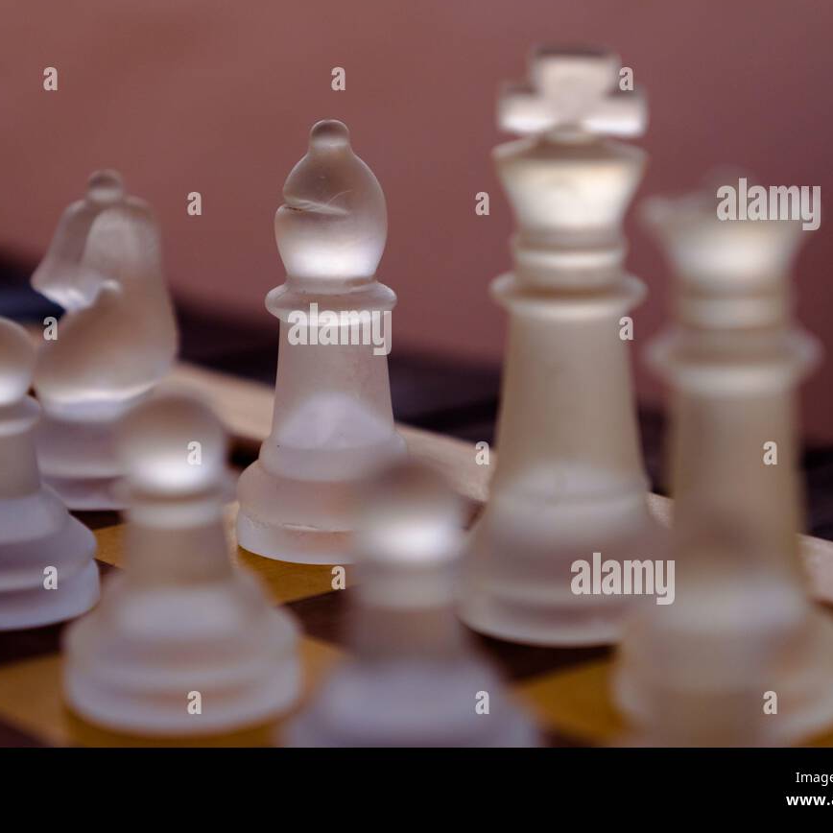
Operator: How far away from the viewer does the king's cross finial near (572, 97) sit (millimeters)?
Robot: 290 millimetres
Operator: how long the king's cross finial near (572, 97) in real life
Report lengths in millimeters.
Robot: 15 millimetres
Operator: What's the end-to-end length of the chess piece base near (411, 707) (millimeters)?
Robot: 21 millimetres
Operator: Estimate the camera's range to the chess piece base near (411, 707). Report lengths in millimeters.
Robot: 255 millimetres
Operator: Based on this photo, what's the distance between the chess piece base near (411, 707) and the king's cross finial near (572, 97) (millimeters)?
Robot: 72 millimetres
